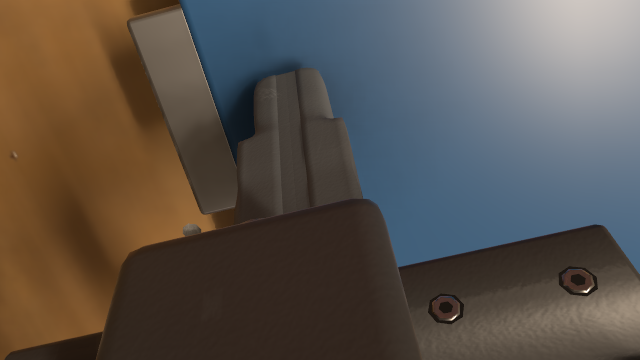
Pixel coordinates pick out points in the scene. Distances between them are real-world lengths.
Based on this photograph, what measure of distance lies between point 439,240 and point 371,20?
0.082 m

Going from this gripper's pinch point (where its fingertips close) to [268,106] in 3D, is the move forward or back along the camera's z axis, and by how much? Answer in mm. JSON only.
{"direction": "back", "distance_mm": 22}

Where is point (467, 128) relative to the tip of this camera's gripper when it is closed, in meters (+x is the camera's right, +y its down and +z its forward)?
(0.056, 0.005, 0.008)

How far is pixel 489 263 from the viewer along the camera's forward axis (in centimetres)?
7.2

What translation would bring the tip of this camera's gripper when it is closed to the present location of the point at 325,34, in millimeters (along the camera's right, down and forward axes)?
(9, -22, -5)

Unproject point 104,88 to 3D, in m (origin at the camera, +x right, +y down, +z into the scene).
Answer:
(-0.099, -0.042, 0.229)

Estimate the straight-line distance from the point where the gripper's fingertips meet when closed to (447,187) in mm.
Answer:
59

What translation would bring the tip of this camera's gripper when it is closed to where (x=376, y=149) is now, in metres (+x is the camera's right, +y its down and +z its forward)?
(0.026, 0.012, 0.010)

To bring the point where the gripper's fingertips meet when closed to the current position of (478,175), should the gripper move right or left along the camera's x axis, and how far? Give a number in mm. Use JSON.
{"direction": "right", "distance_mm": 62}

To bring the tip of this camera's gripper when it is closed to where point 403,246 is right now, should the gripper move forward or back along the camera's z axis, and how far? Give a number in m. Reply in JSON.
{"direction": "forward", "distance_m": 0.027}

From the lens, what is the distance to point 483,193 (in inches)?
6.88

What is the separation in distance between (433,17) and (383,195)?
6.1 centimetres

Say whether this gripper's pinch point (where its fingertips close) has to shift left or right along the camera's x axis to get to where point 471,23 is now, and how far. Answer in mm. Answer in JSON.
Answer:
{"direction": "right", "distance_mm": 53}

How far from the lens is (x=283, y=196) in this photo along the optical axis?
10.8 centimetres

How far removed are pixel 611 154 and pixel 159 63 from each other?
0.152 m

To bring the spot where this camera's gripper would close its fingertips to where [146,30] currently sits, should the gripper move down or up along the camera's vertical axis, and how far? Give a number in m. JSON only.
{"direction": "up", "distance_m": 0.023}

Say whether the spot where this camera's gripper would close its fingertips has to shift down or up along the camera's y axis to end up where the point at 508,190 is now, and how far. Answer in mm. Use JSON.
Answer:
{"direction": "down", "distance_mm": 26}

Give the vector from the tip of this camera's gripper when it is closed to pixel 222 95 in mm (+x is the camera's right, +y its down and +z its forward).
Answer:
(-24, -5, 2)

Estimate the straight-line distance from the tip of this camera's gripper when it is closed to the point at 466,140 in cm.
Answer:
5.8

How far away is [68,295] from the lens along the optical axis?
0.905ft
